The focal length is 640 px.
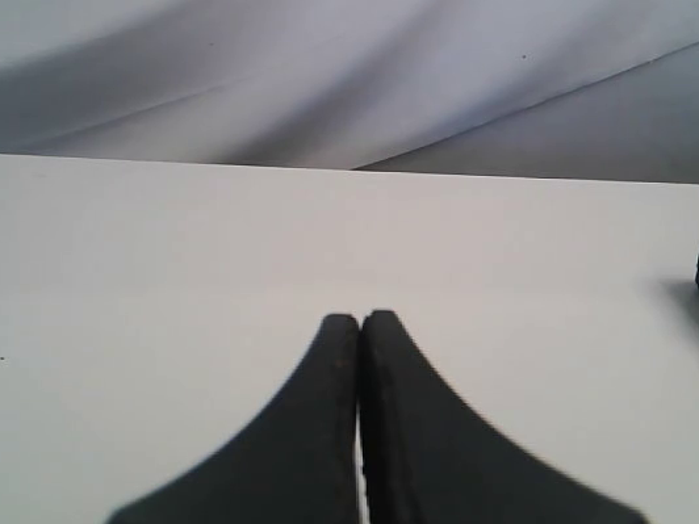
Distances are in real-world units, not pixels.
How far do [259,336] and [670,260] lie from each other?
0.34 metres

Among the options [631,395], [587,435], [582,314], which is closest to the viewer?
[587,435]

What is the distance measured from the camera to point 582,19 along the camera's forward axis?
84.8cm

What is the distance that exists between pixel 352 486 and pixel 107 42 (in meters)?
0.95

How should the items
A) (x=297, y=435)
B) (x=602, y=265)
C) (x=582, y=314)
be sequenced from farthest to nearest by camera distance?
(x=602, y=265), (x=582, y=314), (x=297, y=435)

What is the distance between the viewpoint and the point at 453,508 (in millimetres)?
59

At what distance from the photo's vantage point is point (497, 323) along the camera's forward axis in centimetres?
46.7

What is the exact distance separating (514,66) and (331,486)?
2.949ft

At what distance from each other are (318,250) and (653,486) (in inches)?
12.08

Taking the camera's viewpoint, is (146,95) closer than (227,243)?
No

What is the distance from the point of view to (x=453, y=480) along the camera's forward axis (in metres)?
0.07

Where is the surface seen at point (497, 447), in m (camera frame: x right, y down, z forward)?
(0.016, 0.021, 0.074)

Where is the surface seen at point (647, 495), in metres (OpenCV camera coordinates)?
(0.152, 0.119, 0.342)

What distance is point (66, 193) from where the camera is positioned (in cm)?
65.6

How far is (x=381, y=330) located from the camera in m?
0.11

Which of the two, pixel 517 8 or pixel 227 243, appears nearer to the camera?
pixel 227 243

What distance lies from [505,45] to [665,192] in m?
0.32

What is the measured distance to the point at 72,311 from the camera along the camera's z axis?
1.574ft

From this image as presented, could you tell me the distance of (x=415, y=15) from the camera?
85.1cm

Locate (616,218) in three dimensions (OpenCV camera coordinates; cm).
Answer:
(25.2, -4.1, 61.0)

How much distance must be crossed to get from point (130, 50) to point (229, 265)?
1.670 feet

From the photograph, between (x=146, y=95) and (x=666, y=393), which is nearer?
(x=666, y=393)

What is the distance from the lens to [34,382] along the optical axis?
0.41 meters
